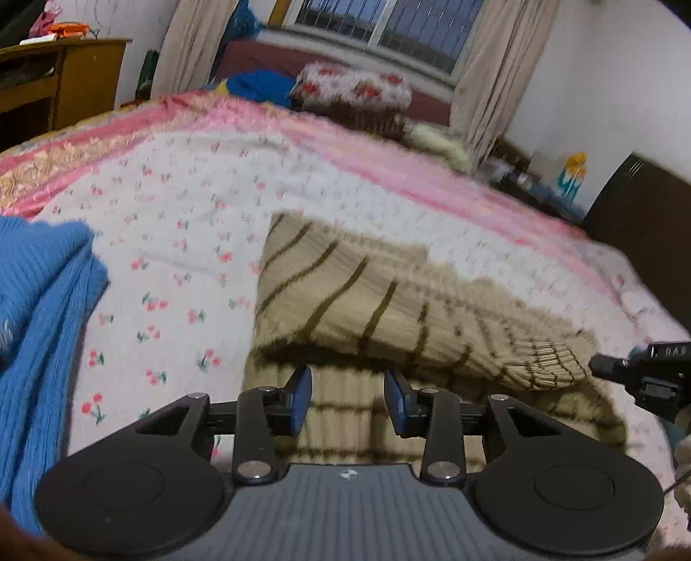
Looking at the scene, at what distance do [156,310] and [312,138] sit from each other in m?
0.668

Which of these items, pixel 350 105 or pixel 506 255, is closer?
pixel 506 255

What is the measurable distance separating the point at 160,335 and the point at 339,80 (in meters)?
1.603

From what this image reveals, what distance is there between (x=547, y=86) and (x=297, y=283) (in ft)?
8.442

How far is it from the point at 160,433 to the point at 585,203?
216.4cm

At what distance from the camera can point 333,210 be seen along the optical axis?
14.99 inches

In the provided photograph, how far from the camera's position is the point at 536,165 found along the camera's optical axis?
1.909m

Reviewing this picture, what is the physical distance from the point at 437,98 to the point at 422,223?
1.839 m

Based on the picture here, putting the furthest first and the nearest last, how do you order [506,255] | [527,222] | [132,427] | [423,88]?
[423,88] > [527,222] > [506,255] > [132,427]

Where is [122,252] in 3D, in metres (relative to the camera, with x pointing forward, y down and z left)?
(0.199, -0.036, 0.171)

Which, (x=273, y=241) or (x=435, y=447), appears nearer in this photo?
(x=435, y=447)

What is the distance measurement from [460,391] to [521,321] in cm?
15.8

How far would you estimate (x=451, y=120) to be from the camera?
5.930 ft

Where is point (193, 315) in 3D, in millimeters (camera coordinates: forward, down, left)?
(181, 9, 95)

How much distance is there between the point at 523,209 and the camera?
1058mm

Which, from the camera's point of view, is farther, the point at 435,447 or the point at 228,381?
the point at 228,381

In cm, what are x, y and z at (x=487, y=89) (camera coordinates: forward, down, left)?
(164.4, -138.9, -91.7)

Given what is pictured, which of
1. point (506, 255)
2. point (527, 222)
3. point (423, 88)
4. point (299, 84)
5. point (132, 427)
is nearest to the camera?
point (132, 427)

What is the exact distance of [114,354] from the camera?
0.139 meters

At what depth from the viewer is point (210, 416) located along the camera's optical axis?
0.088 meters

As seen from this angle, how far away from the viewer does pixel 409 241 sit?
0.407 m

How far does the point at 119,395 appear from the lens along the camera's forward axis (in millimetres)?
125

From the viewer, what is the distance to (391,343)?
177 mm
